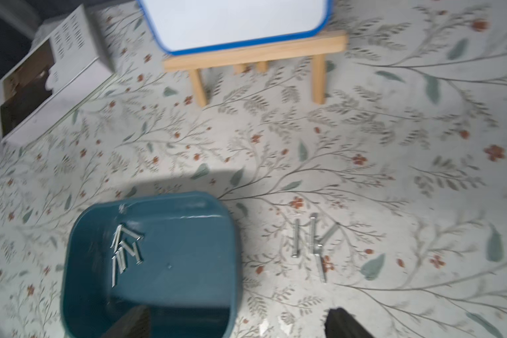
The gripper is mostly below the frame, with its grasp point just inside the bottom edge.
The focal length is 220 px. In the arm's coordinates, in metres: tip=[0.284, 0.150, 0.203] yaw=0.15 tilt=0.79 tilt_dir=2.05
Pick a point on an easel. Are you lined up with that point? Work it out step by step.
Easel: pixel (327, 42)
Spot straight below the gripper: (291, 280)
Offset right in the picture ≈ 0.058 m
Offset up in the picture ≈ 0.221 m
Picture right, in the arm's axes = (cos(yaw), sin(yaw)) = (cos(0.15), sin(0.15)) = (0.989, 0.149)
Picture up, in the arm's axes = (-sin(yaw), cos(yaw)) = (-0.149, 0.989)
Move = offset right × picture right + offset up × picture up = 0.058 × (0.989, 0.149) + 0.221 × (-0.149, 0.989) = (0.024, 0.227) m
New position = tip + move = (0.284, 0.150) + (0.024, 0.227) = (0.308, 0.377) m
Length of the move = √(0.024² + 0.227²) = 0.228 m
Lined up (within 0.02 m)? 0.228 ≥ 0.02, so no
